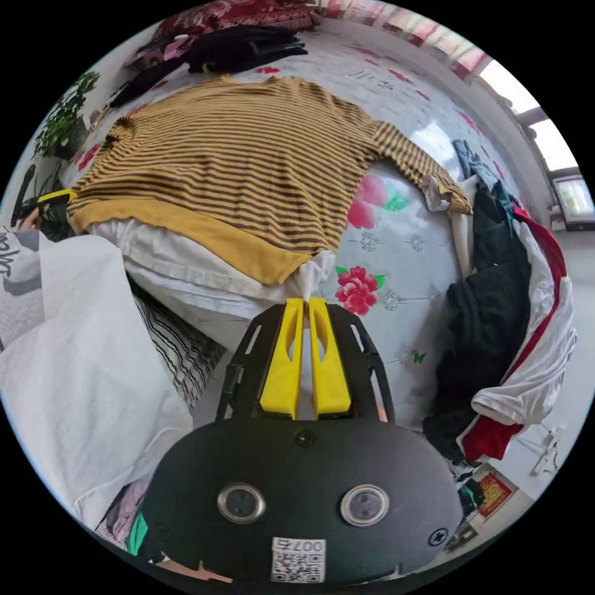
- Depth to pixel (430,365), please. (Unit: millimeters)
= 369
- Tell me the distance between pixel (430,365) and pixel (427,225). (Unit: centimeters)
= 36.7
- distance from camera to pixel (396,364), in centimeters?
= 35.0
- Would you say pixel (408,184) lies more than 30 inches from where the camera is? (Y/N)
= N
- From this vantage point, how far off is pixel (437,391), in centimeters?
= 37.5
